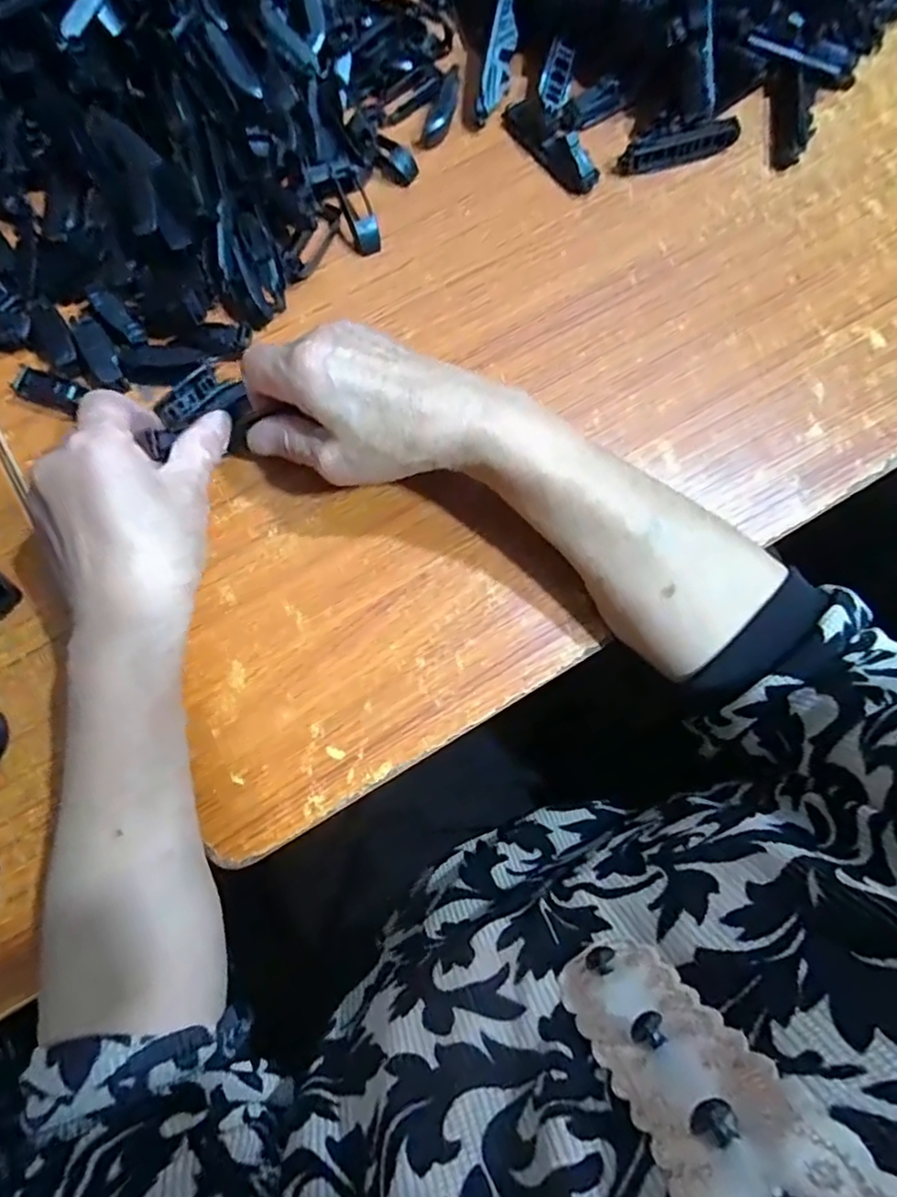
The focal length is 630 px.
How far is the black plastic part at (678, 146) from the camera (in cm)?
40.3
